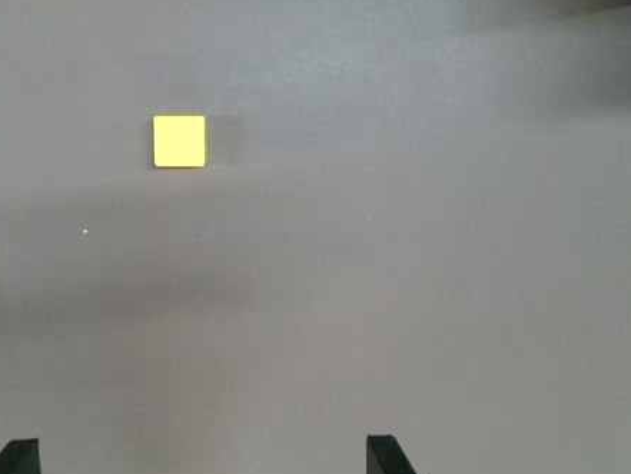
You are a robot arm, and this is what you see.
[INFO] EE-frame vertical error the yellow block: up 12 cm
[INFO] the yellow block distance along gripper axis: 39 cm
